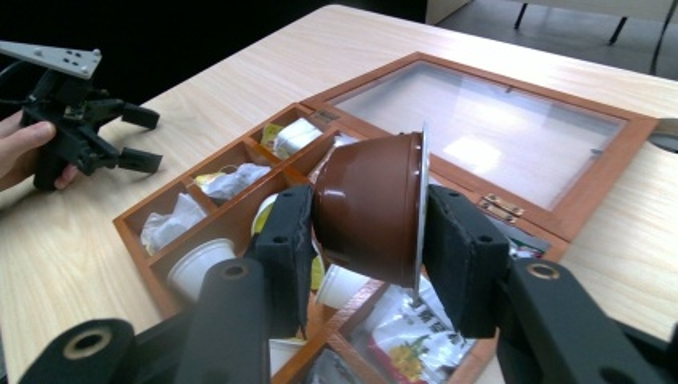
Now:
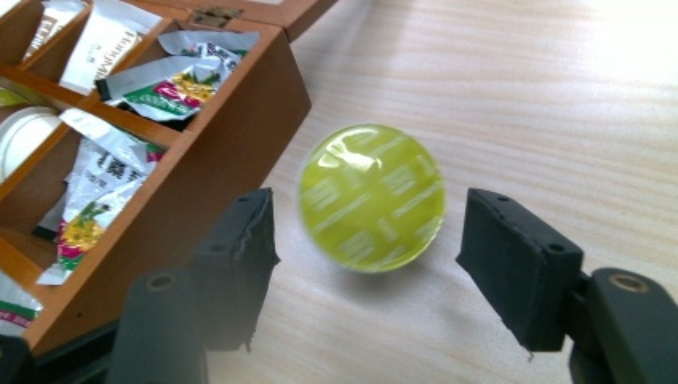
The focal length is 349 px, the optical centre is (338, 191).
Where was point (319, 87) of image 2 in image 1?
hidden
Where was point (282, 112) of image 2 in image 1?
hidden
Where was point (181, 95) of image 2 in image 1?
hidden
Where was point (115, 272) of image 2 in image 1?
out of view
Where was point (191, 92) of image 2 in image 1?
hidden
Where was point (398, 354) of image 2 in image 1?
out of view
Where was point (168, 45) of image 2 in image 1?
hidden
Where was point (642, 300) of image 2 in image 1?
on the gripper
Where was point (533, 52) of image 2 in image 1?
out of view
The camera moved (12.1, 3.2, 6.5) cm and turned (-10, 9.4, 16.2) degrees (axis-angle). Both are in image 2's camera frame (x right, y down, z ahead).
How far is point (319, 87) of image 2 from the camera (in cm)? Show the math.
Same point in image 1: hidden, so can't triangulate
Depth ≈ 20.1 cm
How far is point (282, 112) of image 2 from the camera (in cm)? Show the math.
Same point in image 1: hidden, so can't triangulate
Depth ≈ 17.1 cm
